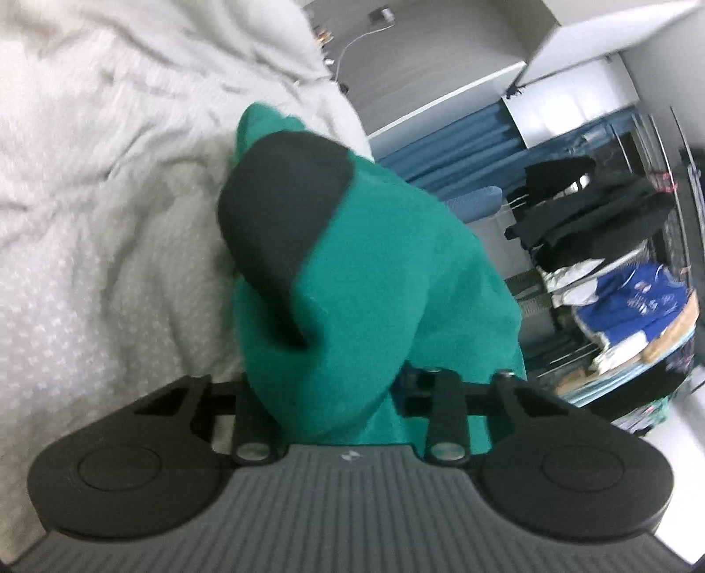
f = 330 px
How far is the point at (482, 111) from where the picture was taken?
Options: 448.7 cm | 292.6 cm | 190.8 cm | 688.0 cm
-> 190.8 cm
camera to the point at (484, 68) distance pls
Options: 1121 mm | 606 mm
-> 1121 mm
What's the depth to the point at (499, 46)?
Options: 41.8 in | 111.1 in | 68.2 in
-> 41.8 in
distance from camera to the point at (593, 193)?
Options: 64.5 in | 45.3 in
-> 45.3 in
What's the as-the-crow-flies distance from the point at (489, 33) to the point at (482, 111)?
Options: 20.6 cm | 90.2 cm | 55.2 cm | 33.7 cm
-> 90.2 cm
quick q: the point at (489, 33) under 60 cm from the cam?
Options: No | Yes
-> No
